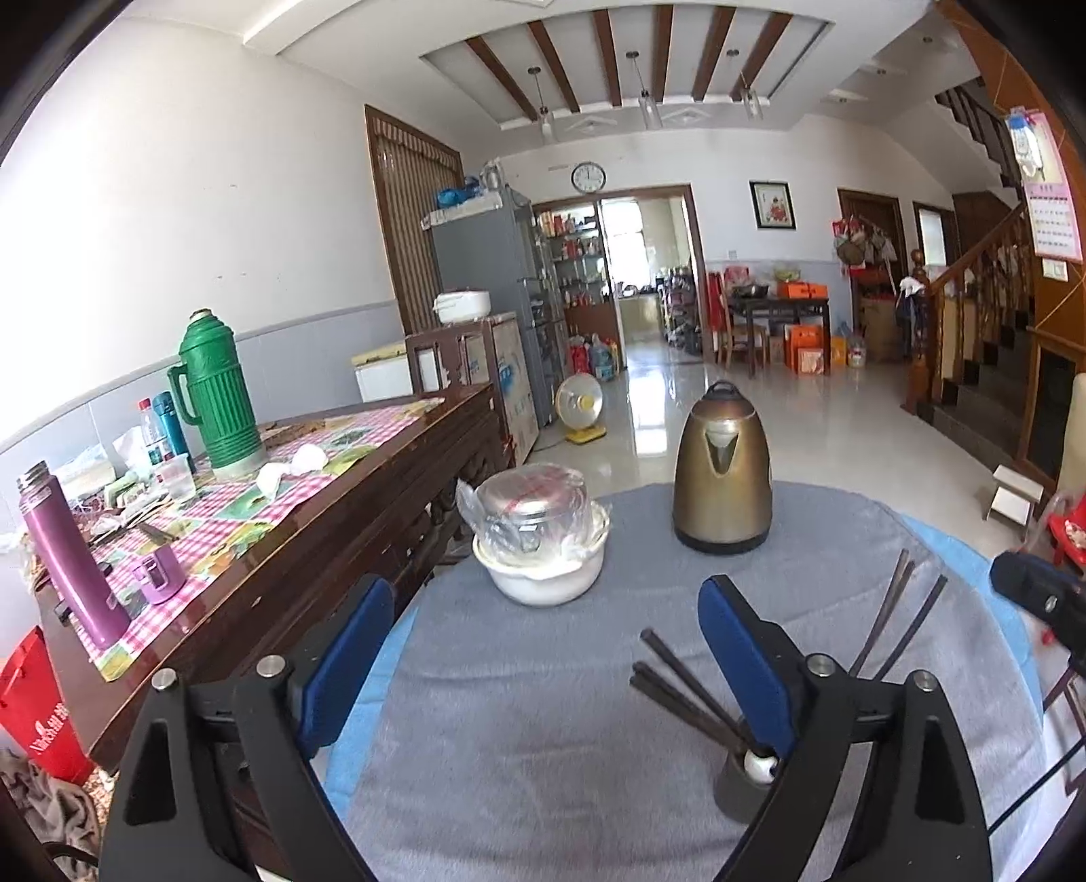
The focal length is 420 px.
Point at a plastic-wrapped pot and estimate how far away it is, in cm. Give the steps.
Position in the image: (540, 543)
Edges: (469, 524), (590, 506)
Size in the image = √((590 − 469)² + (524 − 506)²) = 122 px
Actual size ≈ 14.6 cm
Distance from the camera = focal length × actual size ÷ size in the image = 420 × 14.6 ÷ 122 = 50.3 cm
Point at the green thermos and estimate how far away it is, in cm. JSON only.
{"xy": [218, 399], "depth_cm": 57.6}
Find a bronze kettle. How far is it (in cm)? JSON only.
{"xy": [723, 474], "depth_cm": 49.5}
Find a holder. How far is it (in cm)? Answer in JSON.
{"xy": [740, 794], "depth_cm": 19.6}
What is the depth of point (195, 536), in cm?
41.7
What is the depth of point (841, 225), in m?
3.105
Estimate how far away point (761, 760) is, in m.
0.184
